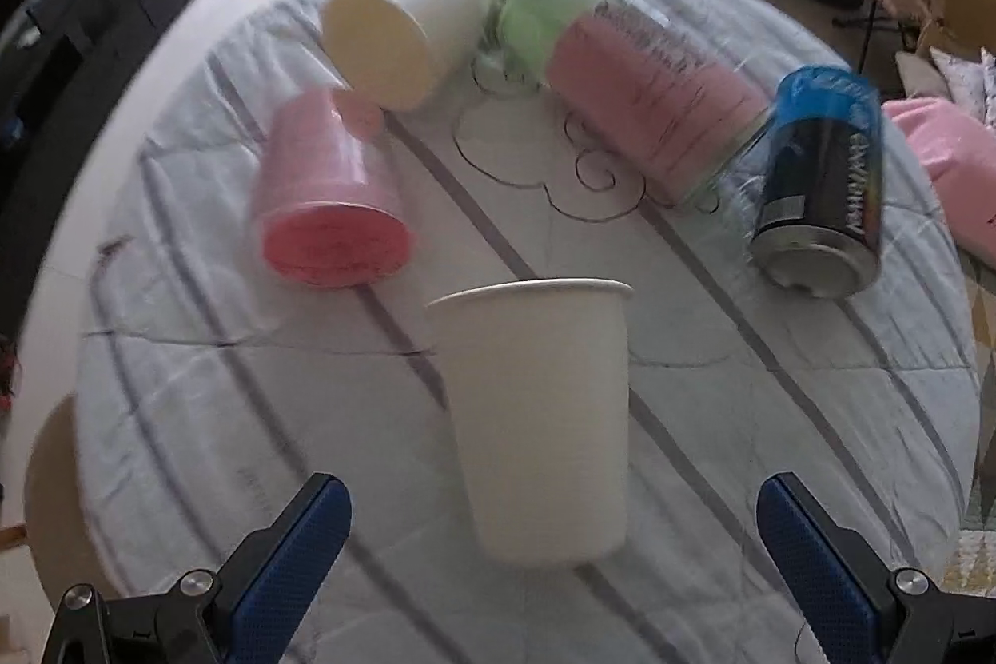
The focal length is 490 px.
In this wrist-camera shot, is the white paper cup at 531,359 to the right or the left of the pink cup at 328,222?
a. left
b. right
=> b. right
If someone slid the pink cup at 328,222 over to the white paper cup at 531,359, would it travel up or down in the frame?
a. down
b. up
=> a. down
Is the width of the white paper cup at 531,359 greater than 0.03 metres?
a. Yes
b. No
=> a. Yes
